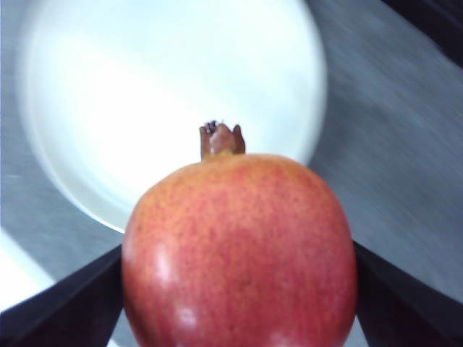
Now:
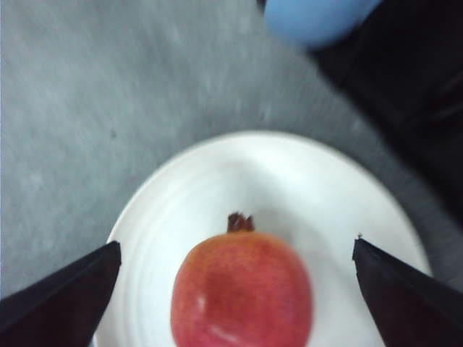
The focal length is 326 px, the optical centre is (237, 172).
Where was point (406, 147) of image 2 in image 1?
out of view
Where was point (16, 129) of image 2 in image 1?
out of view
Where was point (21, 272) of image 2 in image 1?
out of view
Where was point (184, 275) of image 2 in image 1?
moved
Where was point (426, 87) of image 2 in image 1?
out of view
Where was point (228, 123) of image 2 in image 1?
out of view
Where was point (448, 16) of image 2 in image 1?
out of view
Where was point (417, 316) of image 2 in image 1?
on the gripper
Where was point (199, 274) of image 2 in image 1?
moved
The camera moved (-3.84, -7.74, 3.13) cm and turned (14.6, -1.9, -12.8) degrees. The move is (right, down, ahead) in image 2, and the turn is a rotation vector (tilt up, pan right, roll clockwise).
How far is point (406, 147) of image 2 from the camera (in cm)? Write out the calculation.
In image 1: out of view, so can't triangulate
Depth by eye ≈ 20.4 cm
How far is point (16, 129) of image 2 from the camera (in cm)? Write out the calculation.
In image 1: out of view, so can't triangulate
Depth by eye ≈ 27.6 cm
